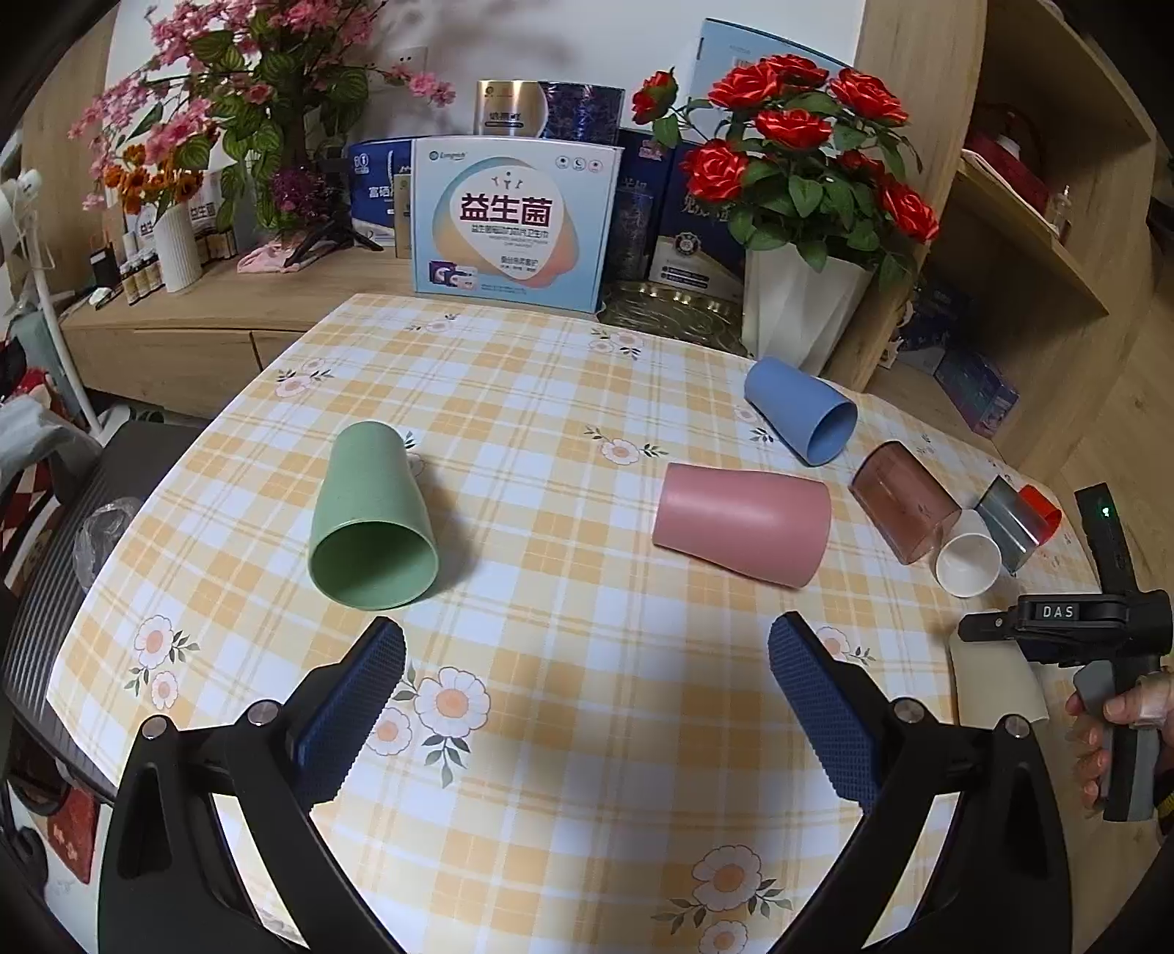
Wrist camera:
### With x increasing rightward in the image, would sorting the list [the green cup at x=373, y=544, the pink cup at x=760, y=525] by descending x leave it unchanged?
no

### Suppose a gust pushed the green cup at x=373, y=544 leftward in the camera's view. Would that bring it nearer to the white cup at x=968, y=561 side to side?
no

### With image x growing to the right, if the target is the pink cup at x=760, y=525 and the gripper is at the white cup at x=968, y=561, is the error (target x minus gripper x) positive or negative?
negative

